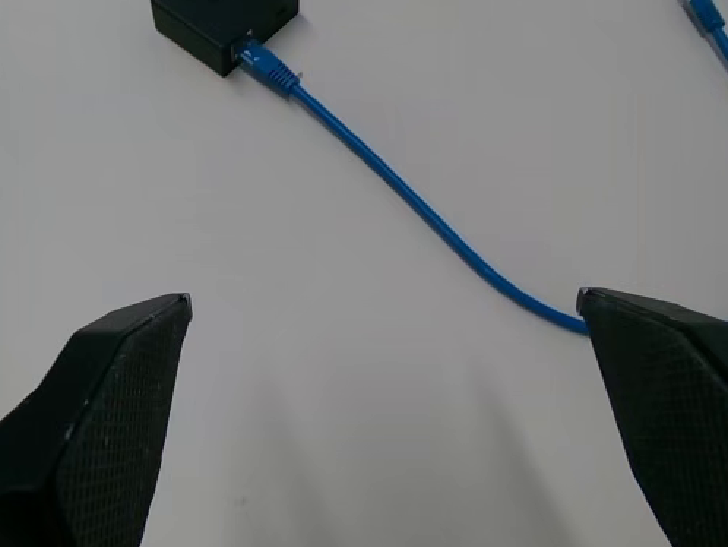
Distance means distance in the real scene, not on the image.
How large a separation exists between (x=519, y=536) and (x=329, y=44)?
0.213 metres

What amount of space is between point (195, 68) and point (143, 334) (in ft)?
0.665

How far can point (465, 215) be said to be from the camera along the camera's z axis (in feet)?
0.779

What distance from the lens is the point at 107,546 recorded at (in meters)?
0.066

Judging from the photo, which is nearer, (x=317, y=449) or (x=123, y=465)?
(x=123, y=465)

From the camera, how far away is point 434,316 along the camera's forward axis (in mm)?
218

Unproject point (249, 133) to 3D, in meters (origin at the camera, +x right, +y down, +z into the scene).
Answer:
(-0.049, -0.059, 0.242)

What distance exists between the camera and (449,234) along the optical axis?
23.0 centimetres

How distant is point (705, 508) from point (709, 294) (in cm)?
19.6

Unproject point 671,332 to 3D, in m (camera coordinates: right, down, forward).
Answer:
(0.041, 0.008, 0.080)

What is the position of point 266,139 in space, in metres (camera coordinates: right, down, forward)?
(-0.041, -0.057, 0.242)

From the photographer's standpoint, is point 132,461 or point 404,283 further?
point 404,283

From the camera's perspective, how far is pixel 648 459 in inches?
3.35

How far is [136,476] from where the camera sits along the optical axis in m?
0.075

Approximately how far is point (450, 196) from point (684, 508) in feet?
0.574

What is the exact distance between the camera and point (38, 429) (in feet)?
0.197

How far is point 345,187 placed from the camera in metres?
0.237

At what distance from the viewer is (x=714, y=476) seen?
71mm
